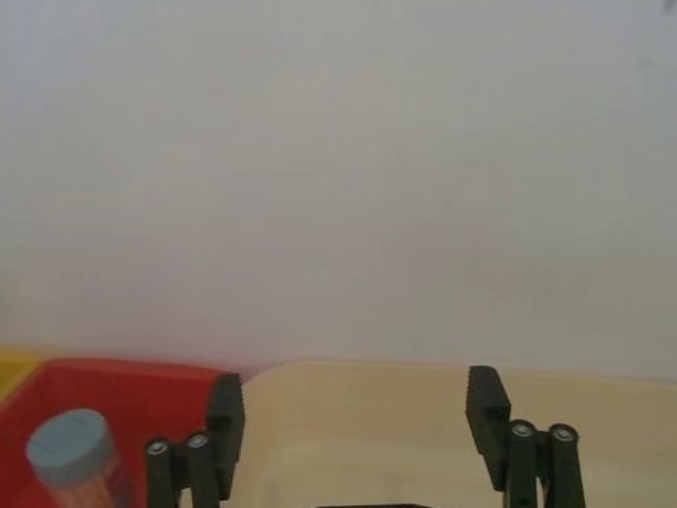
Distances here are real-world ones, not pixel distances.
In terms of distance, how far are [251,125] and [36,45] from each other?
0.152 metres

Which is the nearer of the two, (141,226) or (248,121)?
(248,121)

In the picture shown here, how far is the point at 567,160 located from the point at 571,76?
0.047 meters

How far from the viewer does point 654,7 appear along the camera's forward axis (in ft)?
0.944

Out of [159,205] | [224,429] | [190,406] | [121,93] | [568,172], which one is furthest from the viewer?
[190,406]

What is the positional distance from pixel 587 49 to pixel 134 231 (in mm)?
319

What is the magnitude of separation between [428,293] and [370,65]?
15.6 cm

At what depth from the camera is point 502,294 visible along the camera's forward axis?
38.0cm

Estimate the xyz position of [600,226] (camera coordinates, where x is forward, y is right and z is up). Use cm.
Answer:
(34.5, 15.9, 1.7)

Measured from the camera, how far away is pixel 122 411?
458 mm

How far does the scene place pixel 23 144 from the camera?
0.401 metres

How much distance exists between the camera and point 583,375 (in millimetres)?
387

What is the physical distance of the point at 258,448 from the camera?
16.41 inches

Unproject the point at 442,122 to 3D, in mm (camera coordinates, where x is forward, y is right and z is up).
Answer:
(335, 61, 77)

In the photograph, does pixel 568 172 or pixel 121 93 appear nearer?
pixel 568 172

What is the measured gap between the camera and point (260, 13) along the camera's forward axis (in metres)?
0.327

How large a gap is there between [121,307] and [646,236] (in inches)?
15.03

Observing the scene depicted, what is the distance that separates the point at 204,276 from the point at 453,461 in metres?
0.231

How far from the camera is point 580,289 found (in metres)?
0.366

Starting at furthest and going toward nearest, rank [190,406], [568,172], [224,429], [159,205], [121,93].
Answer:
[190,406] → [159,205] → [121,93] → [568,172] → [224,429]

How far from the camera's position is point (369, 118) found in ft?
1.123

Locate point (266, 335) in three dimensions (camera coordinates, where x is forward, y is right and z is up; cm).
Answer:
(43.6, -5.6, -6.3)
